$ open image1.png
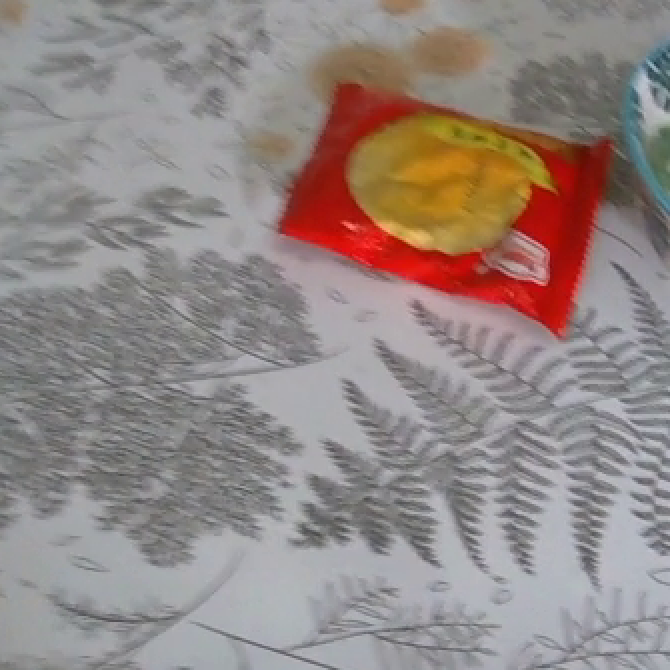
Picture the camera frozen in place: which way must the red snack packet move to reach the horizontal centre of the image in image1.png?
Left

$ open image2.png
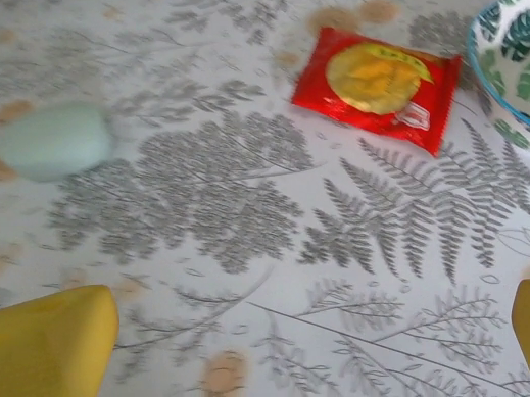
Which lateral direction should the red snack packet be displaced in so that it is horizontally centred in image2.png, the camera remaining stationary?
Left

